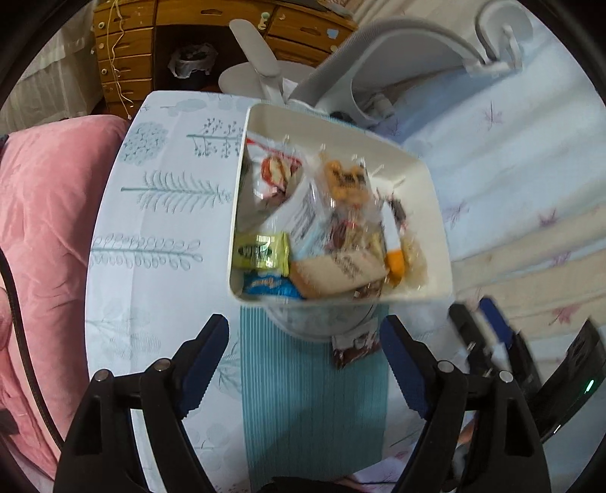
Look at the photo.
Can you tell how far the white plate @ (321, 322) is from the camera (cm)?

Roughly 30.5 centimeters from the viewpoint.

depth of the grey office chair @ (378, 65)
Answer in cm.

Roughly 34.7 centimeters.

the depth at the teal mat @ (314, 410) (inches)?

10.6 inches or so.

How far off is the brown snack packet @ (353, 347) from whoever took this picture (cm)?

Maybe 29.7 centimeters.

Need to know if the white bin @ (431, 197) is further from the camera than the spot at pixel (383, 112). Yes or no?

no

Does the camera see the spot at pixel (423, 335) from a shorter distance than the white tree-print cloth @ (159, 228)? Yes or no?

no

